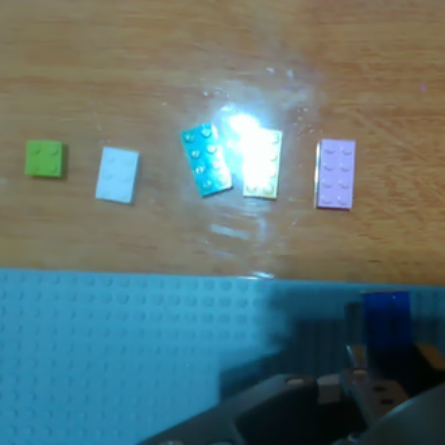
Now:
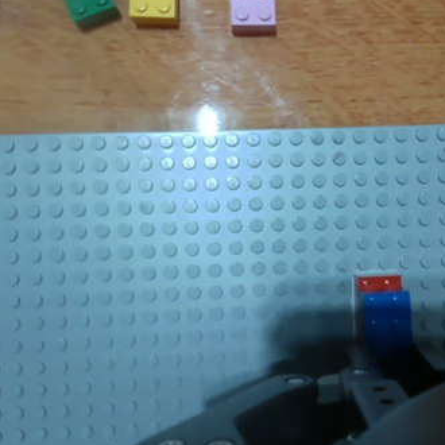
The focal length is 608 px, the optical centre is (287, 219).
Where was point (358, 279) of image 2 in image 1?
hidden
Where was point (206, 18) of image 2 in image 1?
[297, 193]
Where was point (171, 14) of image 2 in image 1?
[274, 194]
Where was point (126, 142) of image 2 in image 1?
[228, 285]
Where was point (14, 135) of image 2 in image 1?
[145, 274]
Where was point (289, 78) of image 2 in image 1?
[356, 243]
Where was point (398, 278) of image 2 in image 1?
hidden
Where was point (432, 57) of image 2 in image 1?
out of view
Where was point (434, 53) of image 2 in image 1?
out of view
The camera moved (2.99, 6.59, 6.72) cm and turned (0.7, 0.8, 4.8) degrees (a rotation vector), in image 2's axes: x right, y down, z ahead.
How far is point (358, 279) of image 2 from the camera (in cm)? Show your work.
In image 1: hidden, so can't triangulate
Estimated depth ≈ 22.6 cm
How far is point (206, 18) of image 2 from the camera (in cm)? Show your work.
In image 1: (297, 193)
Lens distortion: small
With the camera's turn undone = (297, 193) rotated by (-0.7, -0.8, -4.8) degrees = (287, 200)
Disparity in y = 200 − 18 = 182 px
Pixels from centre = 200 − 219 = -19 px
Depth = (focal length × move down − pixels from centre × move ahead) ÷ disparity = (608 × 6.59 − (-19) × 6.72) ÷ 182 = (4006.72 − (-127.68)) ÷ 182 = 4134.4 ÷ 182 = 22.7 cm
